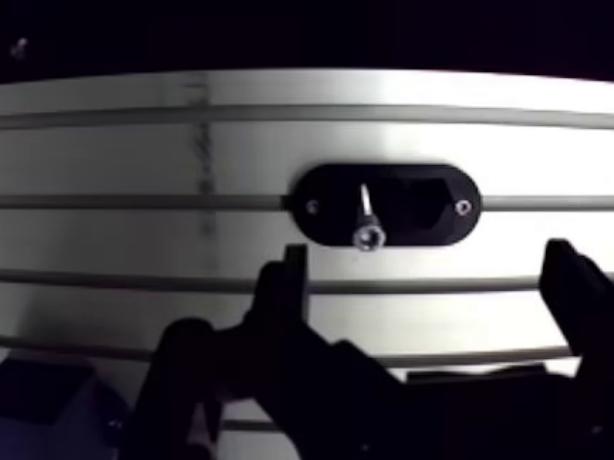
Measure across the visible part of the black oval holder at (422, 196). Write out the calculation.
True size: about 10.9 cm
Opposite edges: (284, 204), (482, 207)
Size in the image = sqrt((482 - 284)^2 + (207 - 204)^2) = 198 px
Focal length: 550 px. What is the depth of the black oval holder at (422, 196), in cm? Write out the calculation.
Distance from the camera = focal length * true size / size in the image = 550 * 10.9 / 198 = 30.3 cm
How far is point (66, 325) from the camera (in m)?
0.318
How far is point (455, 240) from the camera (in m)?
0.296
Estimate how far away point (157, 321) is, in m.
0.318
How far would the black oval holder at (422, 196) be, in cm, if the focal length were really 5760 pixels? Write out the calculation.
Distance from the camera = focal length * true size / size in the image = 5760 * 10.9 / 198 = 317.1 cm
